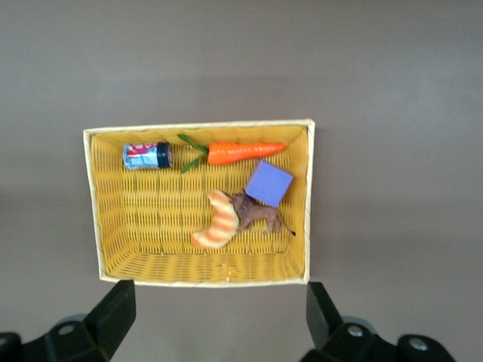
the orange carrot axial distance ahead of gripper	37 cm.
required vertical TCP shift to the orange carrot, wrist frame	7 cm up.
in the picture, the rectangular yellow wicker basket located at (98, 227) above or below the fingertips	Above.
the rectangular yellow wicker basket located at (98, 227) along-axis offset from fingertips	35 cm.
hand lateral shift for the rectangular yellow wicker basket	24 cm to the left.
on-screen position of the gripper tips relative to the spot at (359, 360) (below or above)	Above.
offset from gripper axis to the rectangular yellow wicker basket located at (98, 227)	24 cm to the left and 6 cm down.
